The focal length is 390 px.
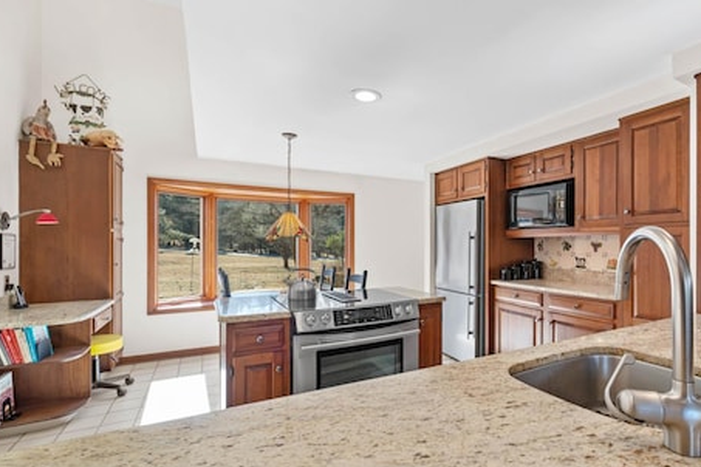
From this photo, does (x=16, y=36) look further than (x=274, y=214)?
No

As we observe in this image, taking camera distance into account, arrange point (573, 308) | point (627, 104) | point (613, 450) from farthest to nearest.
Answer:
point (573, 308)
point (627, 104)
point (613, 450)

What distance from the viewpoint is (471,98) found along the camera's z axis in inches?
102

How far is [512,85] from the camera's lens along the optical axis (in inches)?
93.0

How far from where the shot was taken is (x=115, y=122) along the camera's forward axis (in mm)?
4145

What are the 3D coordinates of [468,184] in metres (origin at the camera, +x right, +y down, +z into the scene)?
(1.26, -0.50, 3.97)

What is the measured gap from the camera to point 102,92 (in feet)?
12.5

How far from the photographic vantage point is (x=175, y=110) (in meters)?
4.11

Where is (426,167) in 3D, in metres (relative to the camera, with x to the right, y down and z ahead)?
(0.94, -0.77, 4.58)

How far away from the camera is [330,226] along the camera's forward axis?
541cm

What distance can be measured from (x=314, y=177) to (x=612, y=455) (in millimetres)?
4889

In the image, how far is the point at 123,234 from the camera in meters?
4.33

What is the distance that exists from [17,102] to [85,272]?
1321 mm

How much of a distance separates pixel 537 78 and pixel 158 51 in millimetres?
3089

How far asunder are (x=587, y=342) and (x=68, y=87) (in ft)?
13.8

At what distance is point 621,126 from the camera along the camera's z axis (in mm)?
2501

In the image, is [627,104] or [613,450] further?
[627,104]

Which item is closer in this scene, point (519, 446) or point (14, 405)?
point (519, 446)

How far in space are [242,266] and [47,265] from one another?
6.58ft

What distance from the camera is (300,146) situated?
4.01 m

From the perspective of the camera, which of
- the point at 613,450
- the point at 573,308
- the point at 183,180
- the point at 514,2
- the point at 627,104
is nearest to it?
the point at 613,450

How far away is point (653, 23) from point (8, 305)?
4.18 metres

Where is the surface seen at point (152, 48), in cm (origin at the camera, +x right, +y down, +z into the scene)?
(-161, -152, 360)
